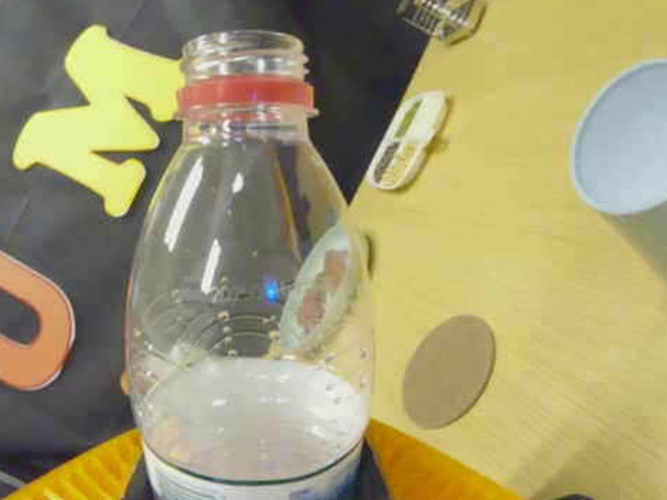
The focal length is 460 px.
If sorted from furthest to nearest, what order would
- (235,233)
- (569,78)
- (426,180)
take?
(426,180) → (569,78) → (235,233)

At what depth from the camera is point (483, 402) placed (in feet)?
1.039

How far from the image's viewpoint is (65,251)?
0.751 meters

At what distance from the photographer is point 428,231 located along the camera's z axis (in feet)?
1.749

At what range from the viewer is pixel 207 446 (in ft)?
0.304

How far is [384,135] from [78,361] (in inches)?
30.01

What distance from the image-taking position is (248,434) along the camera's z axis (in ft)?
0.306

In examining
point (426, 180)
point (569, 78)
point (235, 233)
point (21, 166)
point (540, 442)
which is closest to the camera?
point (235, 233)

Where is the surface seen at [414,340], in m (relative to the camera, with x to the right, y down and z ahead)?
(0.081, 0.100, 0.441)

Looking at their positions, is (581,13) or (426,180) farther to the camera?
(426,180)

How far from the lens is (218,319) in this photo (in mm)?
92

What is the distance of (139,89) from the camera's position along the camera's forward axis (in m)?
0.762

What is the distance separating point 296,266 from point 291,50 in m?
0.059

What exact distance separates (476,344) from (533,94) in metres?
0.322

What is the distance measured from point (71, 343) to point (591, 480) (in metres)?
0.852

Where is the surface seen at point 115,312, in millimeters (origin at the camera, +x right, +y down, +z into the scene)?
(-391, 133, 769)

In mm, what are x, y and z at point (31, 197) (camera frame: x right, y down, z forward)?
(-564, -115, 739)

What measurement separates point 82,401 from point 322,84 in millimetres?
843

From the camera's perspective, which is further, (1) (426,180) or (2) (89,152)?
(2) (89,152)

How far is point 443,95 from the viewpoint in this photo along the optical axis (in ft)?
2.172

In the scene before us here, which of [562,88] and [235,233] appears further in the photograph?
[562,88]

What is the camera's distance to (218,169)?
0.097 meters

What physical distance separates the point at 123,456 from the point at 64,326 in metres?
0.789
